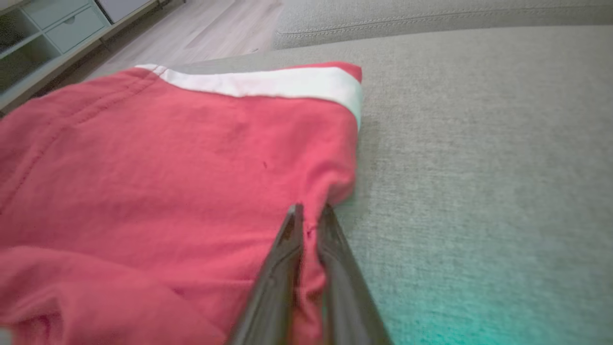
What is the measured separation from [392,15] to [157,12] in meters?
2.99

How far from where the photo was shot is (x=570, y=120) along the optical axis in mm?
107

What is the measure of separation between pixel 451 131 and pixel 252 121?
4.09 inches

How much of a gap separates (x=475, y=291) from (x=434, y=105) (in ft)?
0.33

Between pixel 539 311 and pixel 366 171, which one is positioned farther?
pixel 366 171

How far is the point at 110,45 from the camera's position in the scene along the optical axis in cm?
191.3

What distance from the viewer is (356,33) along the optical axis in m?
0.36

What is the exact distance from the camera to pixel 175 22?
191.0 centimetres

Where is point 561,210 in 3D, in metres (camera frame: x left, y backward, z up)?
(-0.096, -0.085, -0.007)

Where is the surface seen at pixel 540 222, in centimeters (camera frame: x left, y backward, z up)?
(-8.6, -8.4, -1.1)

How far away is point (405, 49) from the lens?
17.9 cm

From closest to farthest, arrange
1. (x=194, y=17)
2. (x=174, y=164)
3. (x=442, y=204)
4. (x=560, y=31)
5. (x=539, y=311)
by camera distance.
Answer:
(x=539, y=311) → (x=442, y=204) → (x=174, y=164) → (x=560, y=31) → (x=194, y=17)

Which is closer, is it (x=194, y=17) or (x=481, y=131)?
(x=481, y=131)

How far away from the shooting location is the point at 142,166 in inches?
4.82

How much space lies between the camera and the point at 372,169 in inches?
4.41

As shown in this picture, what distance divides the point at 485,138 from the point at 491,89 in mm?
44

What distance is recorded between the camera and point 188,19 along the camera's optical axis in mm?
1866
